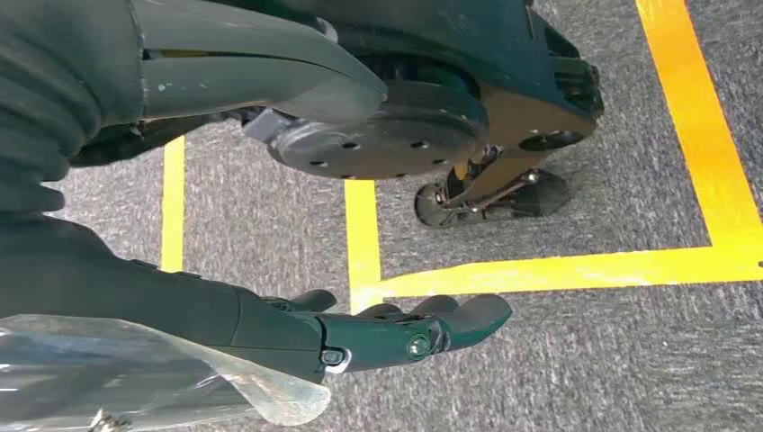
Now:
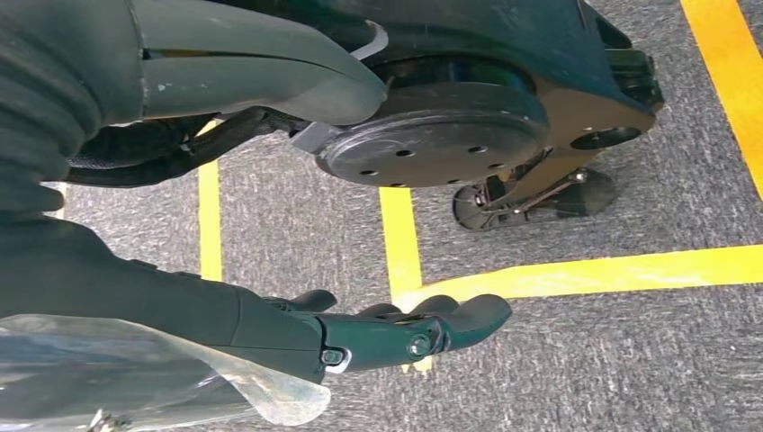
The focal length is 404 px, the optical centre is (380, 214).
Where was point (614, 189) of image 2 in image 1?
[567, 191]
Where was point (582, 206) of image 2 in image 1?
[537, 206]
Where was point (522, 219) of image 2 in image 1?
[480, 217]
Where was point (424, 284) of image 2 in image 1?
[382, 279]
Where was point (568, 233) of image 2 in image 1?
[522, 232]
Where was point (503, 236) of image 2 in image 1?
[461, 233]
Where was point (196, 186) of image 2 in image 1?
[161, 175]
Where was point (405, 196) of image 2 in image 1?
[369, 192]
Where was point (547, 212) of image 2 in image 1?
[504, 212]
